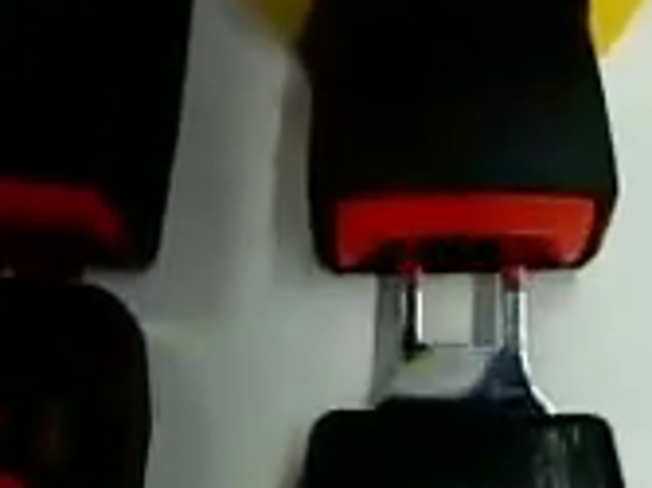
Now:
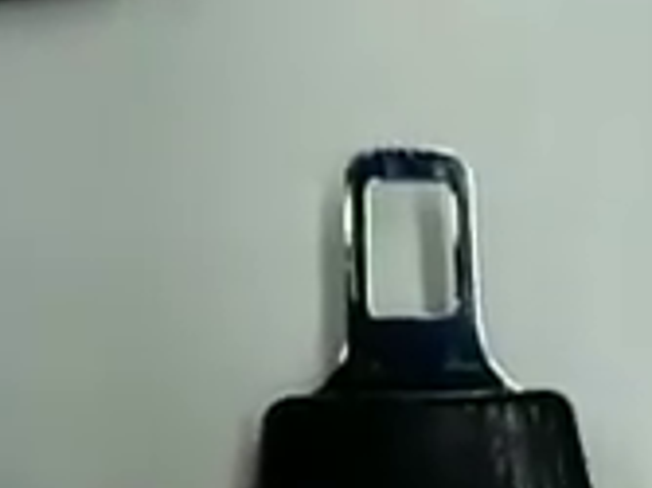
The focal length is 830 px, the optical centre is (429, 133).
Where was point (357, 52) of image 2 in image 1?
out of view
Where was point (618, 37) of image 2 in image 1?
out of view
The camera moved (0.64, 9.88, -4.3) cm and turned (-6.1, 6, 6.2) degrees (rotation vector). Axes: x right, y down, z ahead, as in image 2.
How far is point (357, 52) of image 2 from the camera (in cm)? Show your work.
Match in image 1: out of view, so can't triangulate
Depth ≈ 16.9 cm
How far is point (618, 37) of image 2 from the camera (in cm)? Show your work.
Match in image 1: out of view, so can't triangulate
Depth ≈ 17.7 cm
